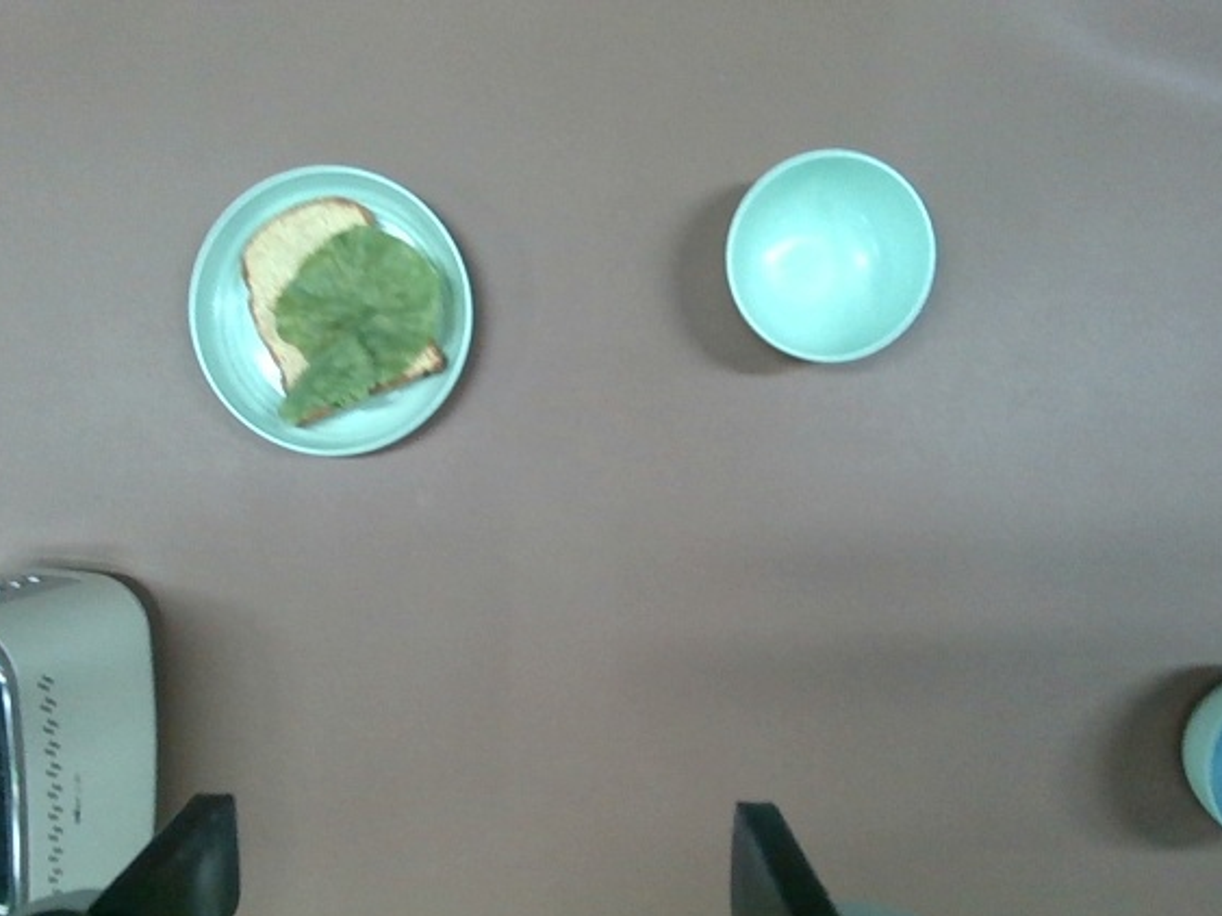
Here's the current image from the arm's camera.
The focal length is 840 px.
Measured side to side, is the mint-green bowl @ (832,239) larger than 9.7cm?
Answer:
yes
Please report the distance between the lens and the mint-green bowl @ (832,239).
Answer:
59cm
